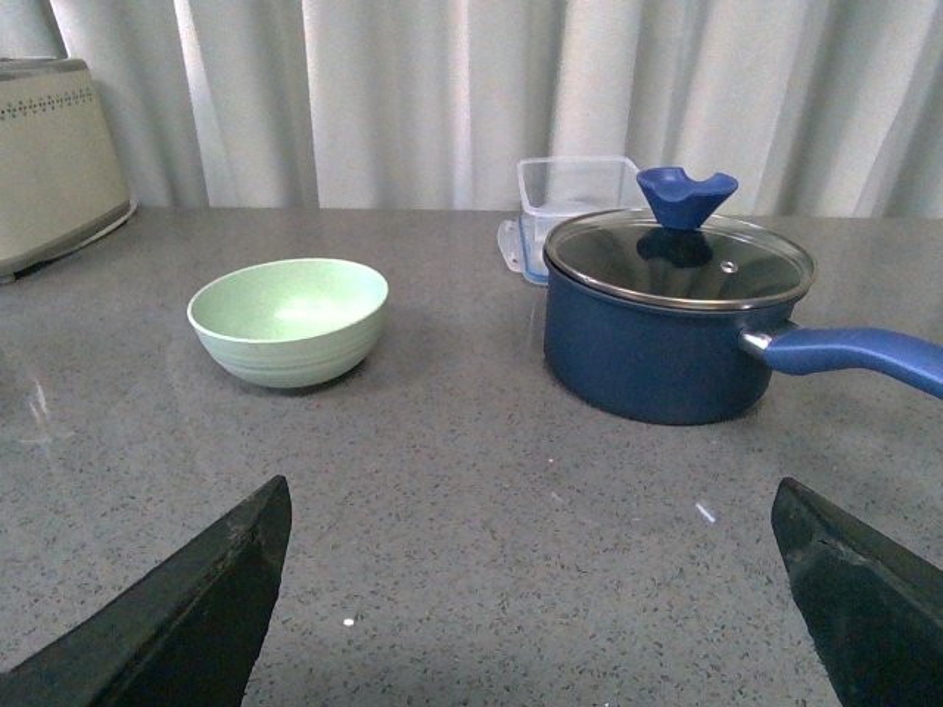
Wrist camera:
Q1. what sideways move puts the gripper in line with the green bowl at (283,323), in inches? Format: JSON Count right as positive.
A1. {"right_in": -6.2}

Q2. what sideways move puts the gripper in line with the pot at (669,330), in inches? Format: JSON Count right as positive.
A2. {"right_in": 4.0}

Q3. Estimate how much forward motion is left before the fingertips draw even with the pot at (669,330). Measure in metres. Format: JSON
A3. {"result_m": 0.218}

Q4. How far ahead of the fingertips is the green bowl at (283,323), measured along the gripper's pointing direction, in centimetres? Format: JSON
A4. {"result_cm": 33.4}

